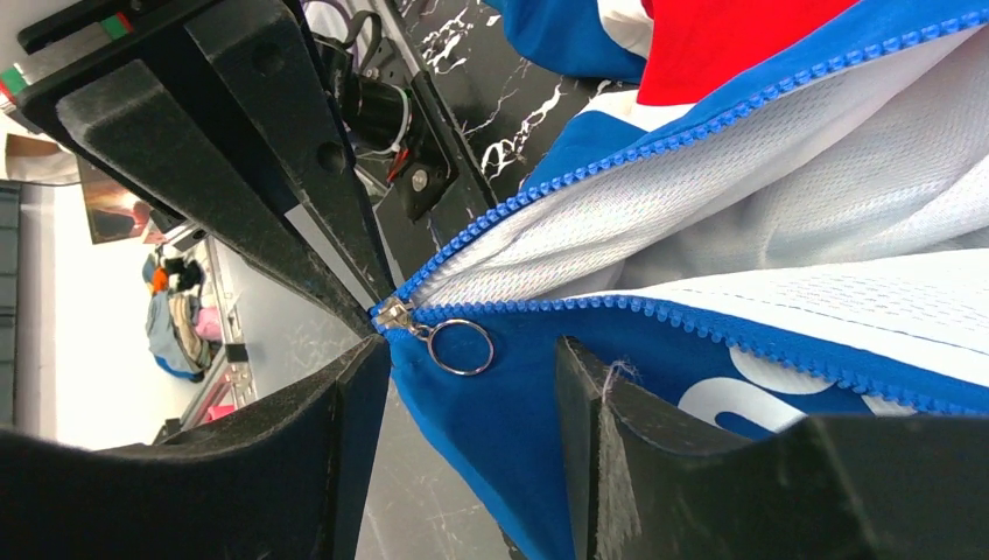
Starting at the slider @ 393,315 in the picture, would you move down or up to reach the zipper teeth @ 703,130?
up
In the photo, is the slider @ 393,315 right or left of the zipper teeth @ 703,130?
left
Would a 0.6 in advance along the gripper axis move the fingertips beyond the level of the zipper teeth @ 703,130?
Nope
